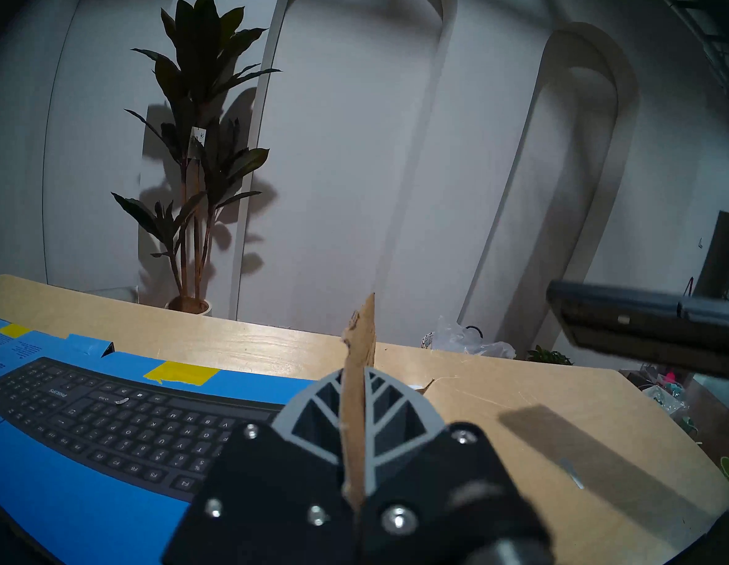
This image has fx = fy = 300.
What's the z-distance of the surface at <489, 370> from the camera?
The surface at <489, 370> sits 46.4 cm from the camera.

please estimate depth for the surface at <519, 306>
The depth of the surface at <519, 306> is 205.4 cm.

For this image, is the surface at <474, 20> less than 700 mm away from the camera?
Nope

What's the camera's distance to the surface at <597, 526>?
From where the picture was taken, the surface at <597, 526> is about 22.3 cm away.

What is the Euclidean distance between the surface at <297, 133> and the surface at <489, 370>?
The vector from the surface at <297, 133> to the surface at <489, 370> has a length of 148.3 cm.

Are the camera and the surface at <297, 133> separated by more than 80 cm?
Yep

